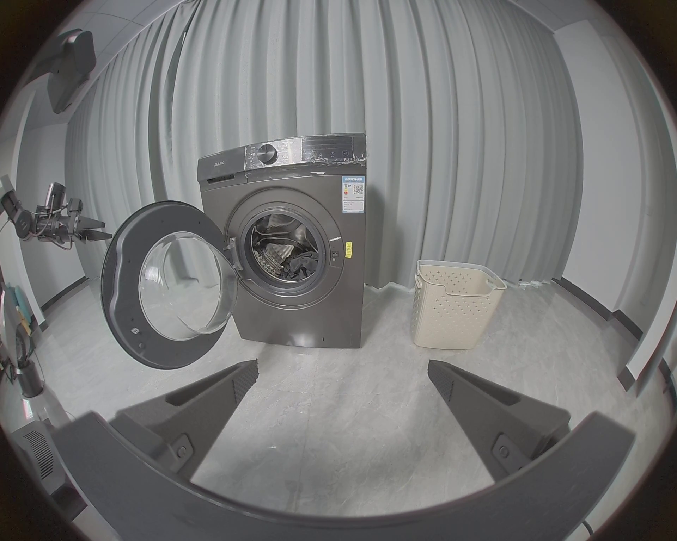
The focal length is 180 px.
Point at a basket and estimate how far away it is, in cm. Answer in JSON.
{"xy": [457, 297], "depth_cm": 65.2}
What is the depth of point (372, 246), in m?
1.210
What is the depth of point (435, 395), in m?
0.563
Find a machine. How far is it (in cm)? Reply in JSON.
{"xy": [285, 201], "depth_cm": 56.0}
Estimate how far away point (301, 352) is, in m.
0.802
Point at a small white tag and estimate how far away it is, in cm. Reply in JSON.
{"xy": [353, 185], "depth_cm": 52.1}
